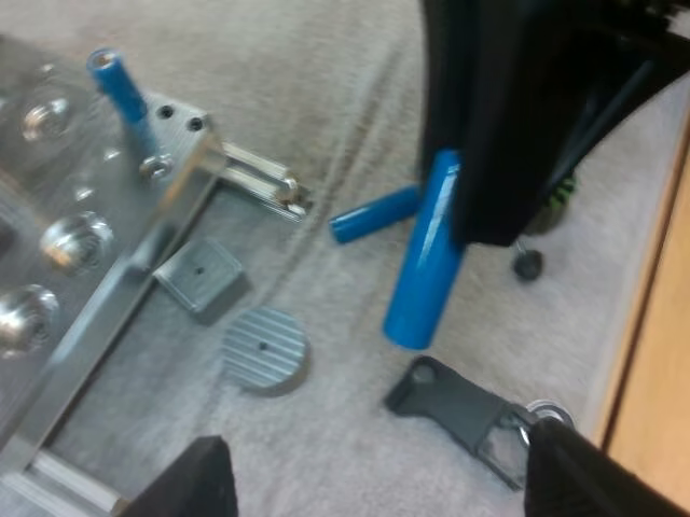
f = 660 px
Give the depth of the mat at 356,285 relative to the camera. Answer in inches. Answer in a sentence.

From where the picture was taken, the mat at 356,285 is about 16.6 in away.

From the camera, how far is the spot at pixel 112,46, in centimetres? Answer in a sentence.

The spot at pixel 112,46 lies at roughly 51.0 cm from the camera.

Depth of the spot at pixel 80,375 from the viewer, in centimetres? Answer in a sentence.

The camera sees the spot at pixel 80,375 at a depth of 38.3 cm.

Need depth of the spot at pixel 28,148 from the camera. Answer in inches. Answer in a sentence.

From the viewpoint of this photo, the spot at pixel 28,148 is 16.2 in away.

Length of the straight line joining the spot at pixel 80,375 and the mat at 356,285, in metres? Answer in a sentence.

A straight line from the spot at pixel 80,375 to the mat at 356,285 would be 0.172 m long.

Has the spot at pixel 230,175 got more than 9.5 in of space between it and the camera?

Yes

